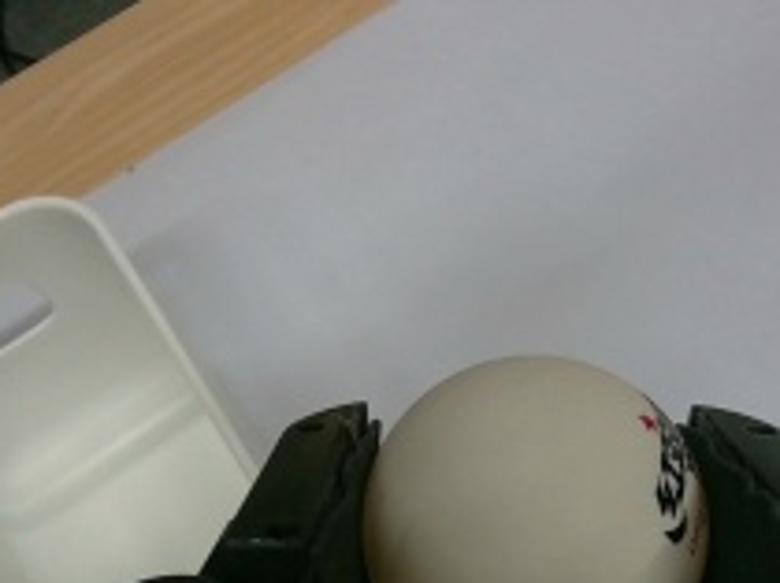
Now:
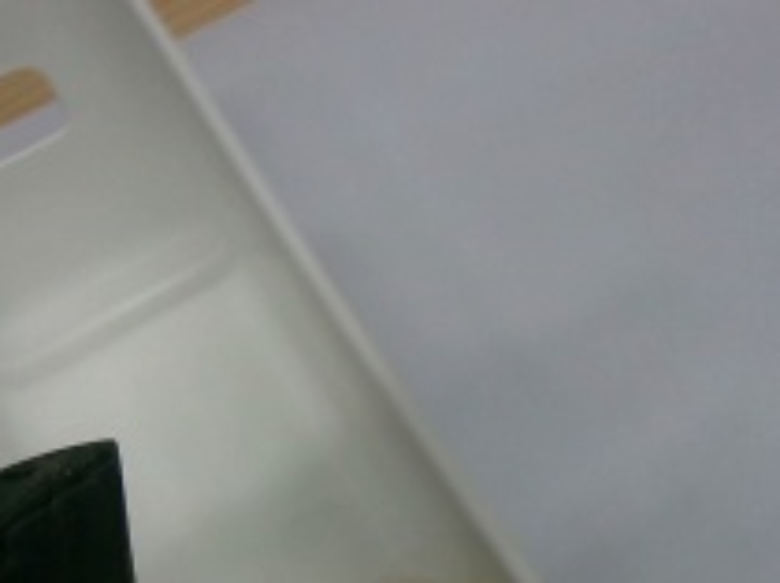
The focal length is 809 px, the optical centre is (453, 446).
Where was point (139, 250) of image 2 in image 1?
[123, 394]
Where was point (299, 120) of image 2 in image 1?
[259, 250]
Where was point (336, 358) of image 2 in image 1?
hidden
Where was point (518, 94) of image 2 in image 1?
[459, 218]
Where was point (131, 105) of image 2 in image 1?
[109, 296]
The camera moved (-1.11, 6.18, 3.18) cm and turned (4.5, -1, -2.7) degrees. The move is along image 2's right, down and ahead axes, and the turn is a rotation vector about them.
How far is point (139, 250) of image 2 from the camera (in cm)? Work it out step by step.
In image 1: (123, 394)
Lens distortion: small
With the camera's turn undone = (123, 394) rotated by (-4.5, 1, 2.7) degrees = (142, 443)
Disparity in y = 443 - 250 = 193 px
Pixels from centre = 443 - 446 = -3 px
Depth = (focal length × move down - pixels from centre × move ahead) / disparity = (809 × 6.18 - (-3) × 3.18) / 193 = (4999.62 - (-9.54)) / 193 = 5009.16 / 193 = 26.0 cm
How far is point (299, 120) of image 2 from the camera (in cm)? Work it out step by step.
In image 1: (259, 250)
Lens distortion: small
With the camera's turn undone = (259, 250) rotated by (-4.5, 1, 2.7) degrees = (285, 308)
Disparity in y = 308 - 120 = 188 px
Pixels from centre = 308 - 446 = -138 px
Depth = (focal length × move down - pixels from centre × move ahead) / disparity = (809 × 6.18 - (-138) × 3.18) / 188 = (4999.62 - (-438.84)) / 188 = 5438.46 / 188 = 28.9 cm
